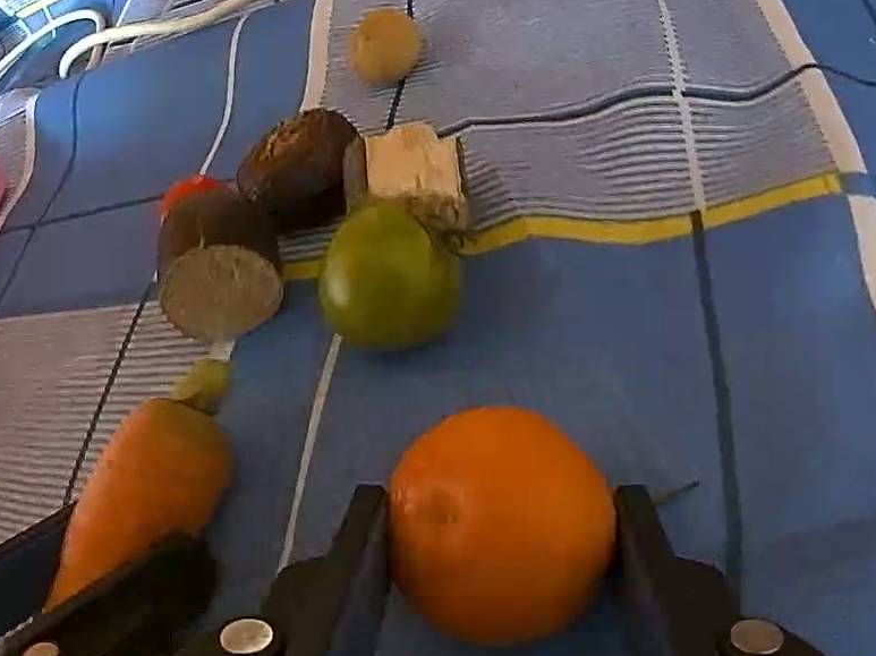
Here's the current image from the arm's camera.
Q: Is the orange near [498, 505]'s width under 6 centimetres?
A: yep
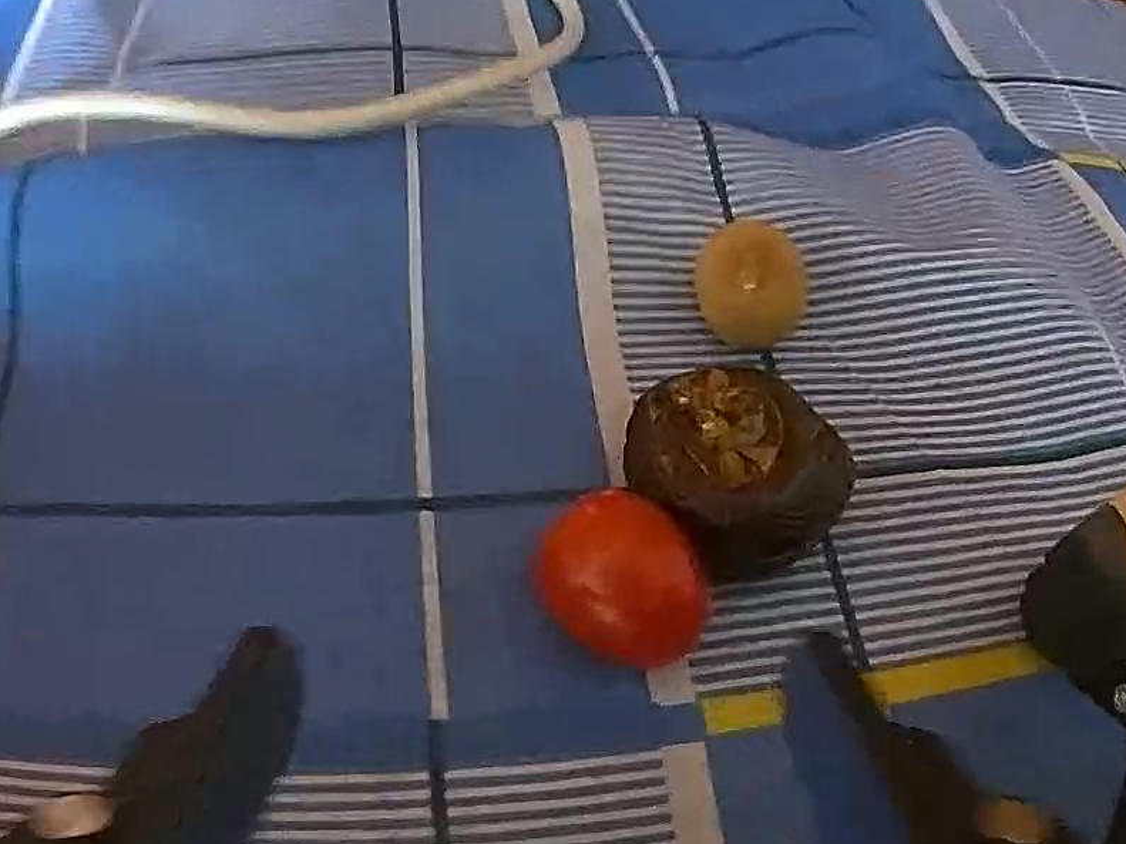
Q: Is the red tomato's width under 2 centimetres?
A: nope
